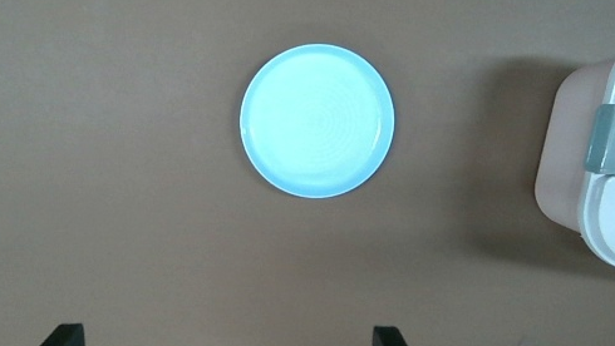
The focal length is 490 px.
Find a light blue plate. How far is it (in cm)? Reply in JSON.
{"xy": [318, 108], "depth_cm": 60.1}
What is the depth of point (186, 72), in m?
0.605
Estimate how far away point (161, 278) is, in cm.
63.0
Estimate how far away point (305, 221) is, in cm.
62.0
